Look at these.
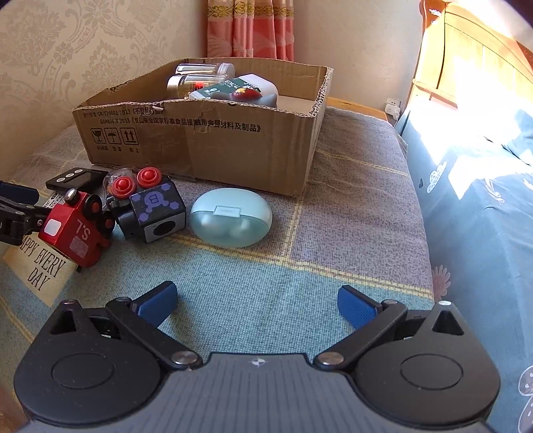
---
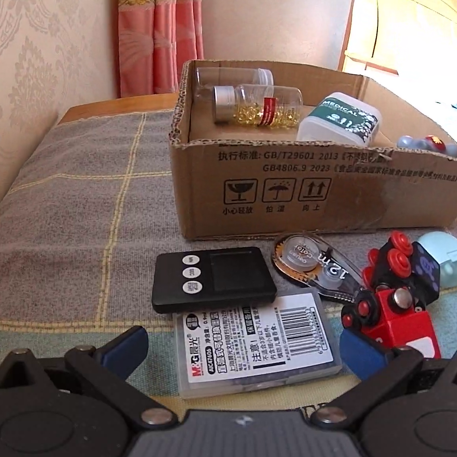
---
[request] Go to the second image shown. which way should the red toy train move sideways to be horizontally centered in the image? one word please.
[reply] left
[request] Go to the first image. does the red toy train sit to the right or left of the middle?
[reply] left
